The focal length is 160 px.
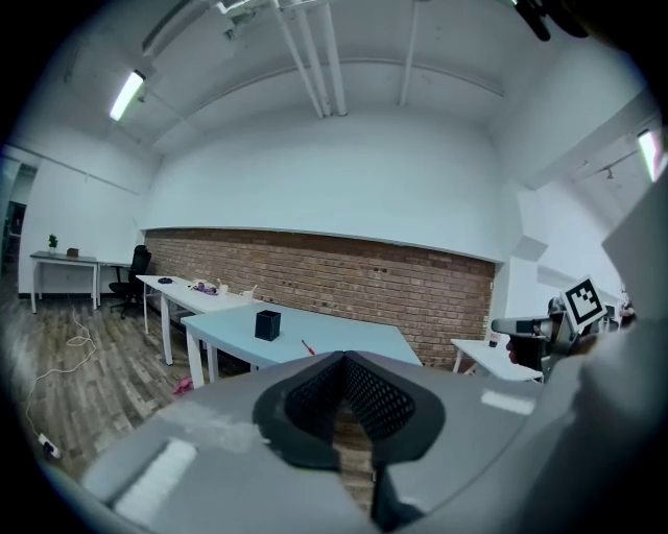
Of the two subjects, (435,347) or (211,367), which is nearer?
(211,367)

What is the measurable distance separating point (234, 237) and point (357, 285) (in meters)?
1.309

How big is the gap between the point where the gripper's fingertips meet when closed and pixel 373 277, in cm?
112.7

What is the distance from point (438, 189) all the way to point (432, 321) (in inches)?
41.25

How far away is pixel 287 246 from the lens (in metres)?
1.331

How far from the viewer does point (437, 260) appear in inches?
44.28

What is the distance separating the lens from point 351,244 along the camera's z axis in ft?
4.087

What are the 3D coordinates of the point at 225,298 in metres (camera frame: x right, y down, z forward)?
(-0.918, 0.239, 1.136)

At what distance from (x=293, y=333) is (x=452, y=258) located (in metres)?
1.270

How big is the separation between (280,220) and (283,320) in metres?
0.789

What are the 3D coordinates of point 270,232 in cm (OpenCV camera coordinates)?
(-61.0, -34.9, 136.6)

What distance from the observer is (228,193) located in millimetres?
1335

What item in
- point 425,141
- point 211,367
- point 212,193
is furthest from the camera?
point 212,193

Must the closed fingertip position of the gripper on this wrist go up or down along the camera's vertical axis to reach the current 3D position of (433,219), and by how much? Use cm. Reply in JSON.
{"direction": "up", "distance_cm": 42.8}

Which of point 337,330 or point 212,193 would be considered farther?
point 212,193

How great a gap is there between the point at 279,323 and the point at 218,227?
1328 millimetres

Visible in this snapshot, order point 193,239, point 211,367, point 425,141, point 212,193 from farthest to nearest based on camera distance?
point 193,239
point 212,193
point 425,141
point 211,367

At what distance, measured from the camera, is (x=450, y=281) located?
3.602 feet

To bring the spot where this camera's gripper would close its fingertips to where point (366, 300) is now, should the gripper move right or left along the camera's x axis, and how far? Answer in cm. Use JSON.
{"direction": "right", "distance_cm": 22.2}

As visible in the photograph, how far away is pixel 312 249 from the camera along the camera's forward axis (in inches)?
50.95

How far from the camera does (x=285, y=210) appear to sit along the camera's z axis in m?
1.216

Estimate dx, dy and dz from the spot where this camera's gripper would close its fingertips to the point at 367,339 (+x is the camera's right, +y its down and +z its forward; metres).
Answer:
(0.163, 0.334, 0.717)

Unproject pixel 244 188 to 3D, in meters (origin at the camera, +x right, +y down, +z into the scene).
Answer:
(-0.895, -0.794, 1.301)

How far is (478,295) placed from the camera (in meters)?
1.043

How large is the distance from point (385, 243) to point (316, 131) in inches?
49.28

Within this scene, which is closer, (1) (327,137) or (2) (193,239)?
(1) (327,137)

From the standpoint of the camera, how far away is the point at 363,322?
1.158 meters
